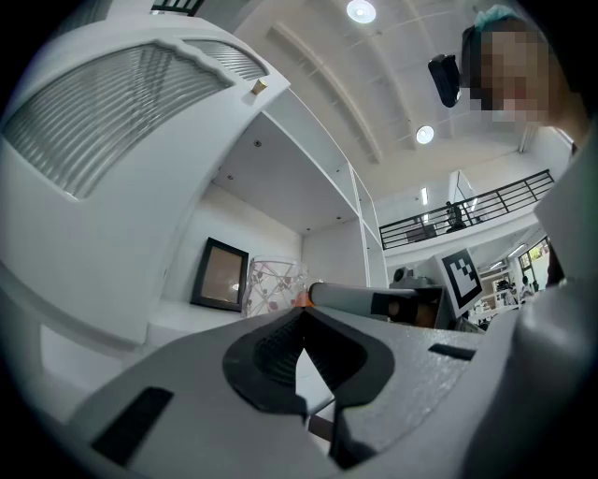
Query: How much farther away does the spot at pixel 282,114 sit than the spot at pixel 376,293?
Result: 30.6 centimetres
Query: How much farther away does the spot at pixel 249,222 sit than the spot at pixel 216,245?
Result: 10.4 centimetres
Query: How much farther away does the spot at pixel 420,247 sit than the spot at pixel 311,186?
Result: 273.5 centimetres
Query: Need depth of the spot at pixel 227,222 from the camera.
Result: 35.6 centimetres
